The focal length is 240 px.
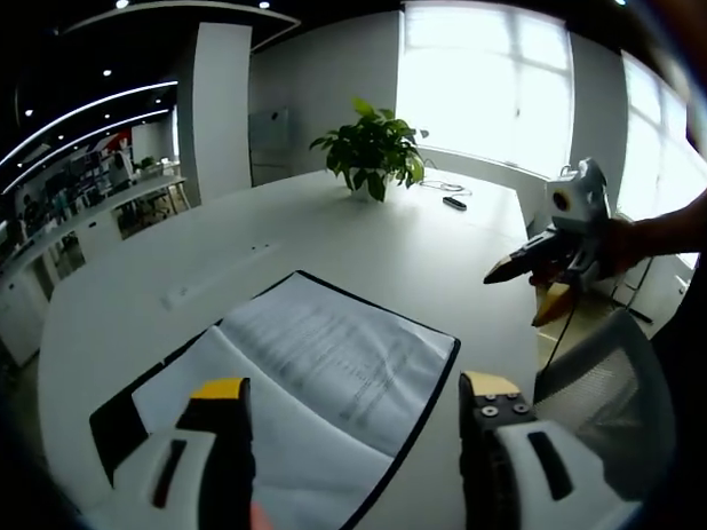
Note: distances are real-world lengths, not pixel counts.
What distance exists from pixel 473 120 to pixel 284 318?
2410 mm

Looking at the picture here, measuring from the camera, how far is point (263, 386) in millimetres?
240

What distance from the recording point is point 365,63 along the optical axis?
77.72 inches

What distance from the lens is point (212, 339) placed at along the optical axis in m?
0.291

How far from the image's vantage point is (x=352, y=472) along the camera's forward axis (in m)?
0.164

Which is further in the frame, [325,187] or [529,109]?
[529,109]

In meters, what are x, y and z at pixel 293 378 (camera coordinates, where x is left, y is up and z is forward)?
(0.070, -0.131, 0.252)

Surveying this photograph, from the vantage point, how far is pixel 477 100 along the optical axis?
166.8 cm

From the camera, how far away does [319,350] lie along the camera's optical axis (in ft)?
0.954

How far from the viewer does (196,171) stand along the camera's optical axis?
6.922 feet

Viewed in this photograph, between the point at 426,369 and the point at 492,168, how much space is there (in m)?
2.245

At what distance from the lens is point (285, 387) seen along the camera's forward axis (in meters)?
0.241

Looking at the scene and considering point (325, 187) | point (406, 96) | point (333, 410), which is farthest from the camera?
point (406, 96)

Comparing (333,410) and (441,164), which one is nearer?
(333,410)

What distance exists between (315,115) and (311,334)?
3029mm

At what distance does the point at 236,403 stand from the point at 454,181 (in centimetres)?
156.8

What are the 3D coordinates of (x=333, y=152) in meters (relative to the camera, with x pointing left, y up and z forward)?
(0.072, 0.404, 0.803)

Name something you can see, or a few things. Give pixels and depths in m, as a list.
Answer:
- folder (426,387): 0.245 m
